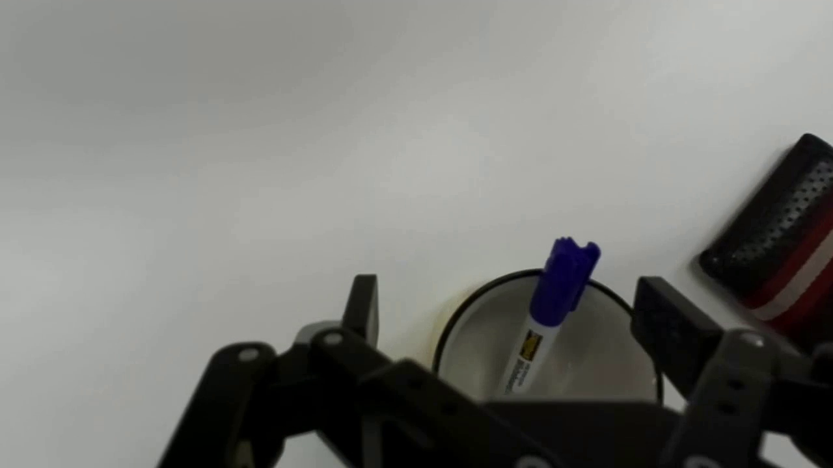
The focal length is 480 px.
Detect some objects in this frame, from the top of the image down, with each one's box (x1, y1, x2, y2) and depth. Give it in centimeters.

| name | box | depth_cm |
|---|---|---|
| black and red case | [699, 134, 833, 350] | 26.7 |
| blue marker | [497, 238, 601, 395] | 18.0 |
| white cup | [430, 269, 662, 404] | 22.7 |

